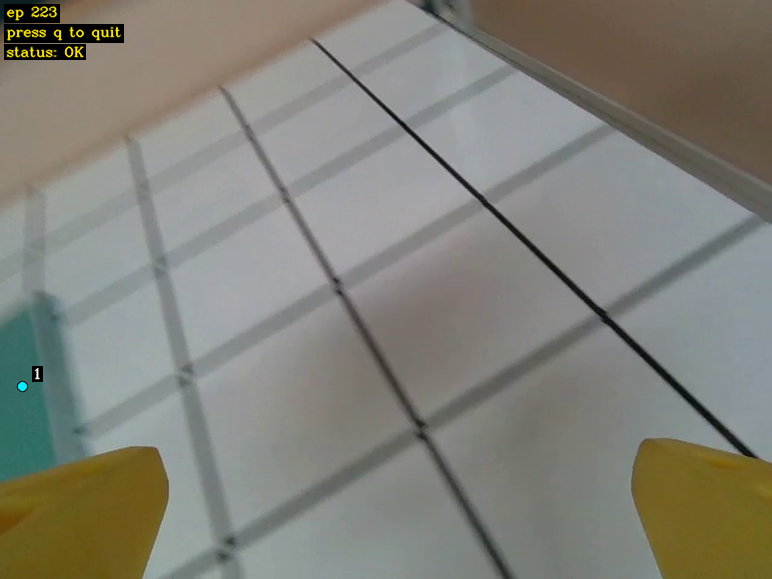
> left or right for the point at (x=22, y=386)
left
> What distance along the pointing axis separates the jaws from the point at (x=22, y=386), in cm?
17.0
